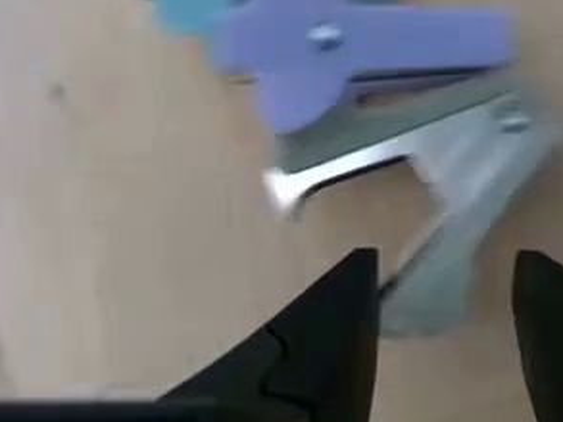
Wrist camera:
Compute the norm of the vector from the surface at (419, 83) to the surface at (437, 399).
In the real scene, the surface at (419, 83) and the surface at (437, 399) are separated by 2.7 in, point to point.

How far is the surface at (402, 288) located from the surface at (102, 14)?
Straight-line distance, the surface at (402, 288) to the surface at (102, 14): 4.4 in.

depth of the surface at (402, 288)
The surface at (402, 288) lies at roughly 4.3 in from the camera.

Please report how much more distance separates the camera from the surface at (437, 399) than from the surface at (331, 73).
From the viewpoint, the surface at (437, 399) is farther than the surface at (331, 73) by approximately 1.1 in.

How much further from the lens than the surface at (535, 394) is the surface at (102, 14)?
Measured from the camera, the surface at (102, 14) sits behind the surface at (535, 394) by 3.0 in.

Q: distance between the surface at (331, 73) and the surface at (171, 350)?
Taking depth into account, the surface at (331, 73) and the surface at (171, 350) are 3.5 in apart.

